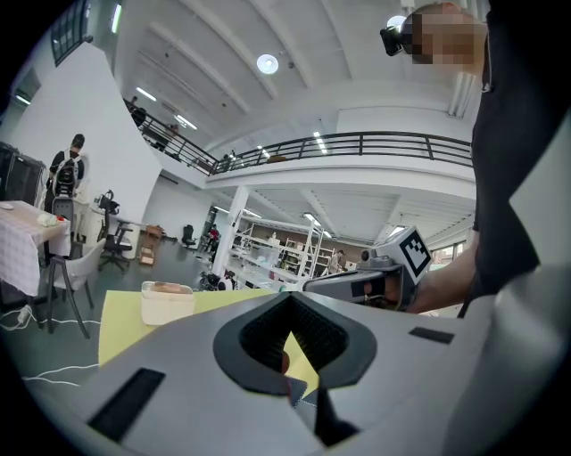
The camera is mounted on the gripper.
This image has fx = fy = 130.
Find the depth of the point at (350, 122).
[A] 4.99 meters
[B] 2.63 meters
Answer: B
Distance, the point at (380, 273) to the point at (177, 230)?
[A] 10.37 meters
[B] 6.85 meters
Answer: B
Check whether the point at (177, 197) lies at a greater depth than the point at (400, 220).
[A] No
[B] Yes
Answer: B
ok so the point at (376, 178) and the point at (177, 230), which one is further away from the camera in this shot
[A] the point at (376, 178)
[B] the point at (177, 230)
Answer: B
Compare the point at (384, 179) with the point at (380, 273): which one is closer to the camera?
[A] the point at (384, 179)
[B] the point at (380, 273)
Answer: B
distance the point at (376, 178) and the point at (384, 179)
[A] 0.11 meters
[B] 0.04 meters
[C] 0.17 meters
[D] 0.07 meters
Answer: A
